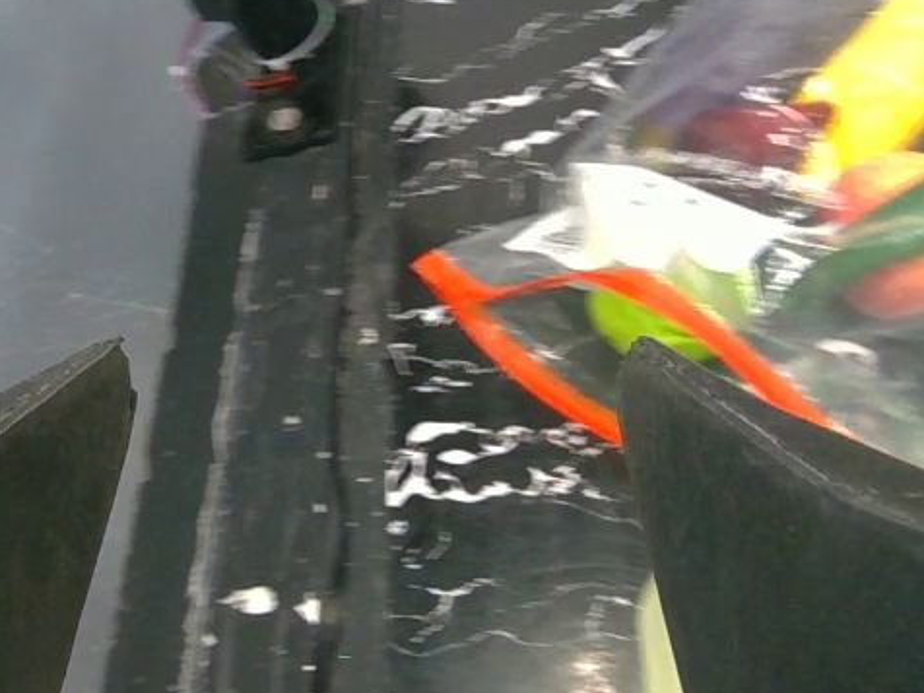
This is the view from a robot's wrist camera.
Where would you grab the bag at [882, 197], its right or left side, to pull it out toward the nearest side edge of the image?
right
Which way should the bag at [882, 197] be pushed to move it toward the middle of the photo, right or left?
left
If the gripper closed right now aiming at the red-orange tomato at [911, 290], on which side of the gripper, from the camera's view, would the red-orange tomato at [911, 290] be left behind, left or right?
right
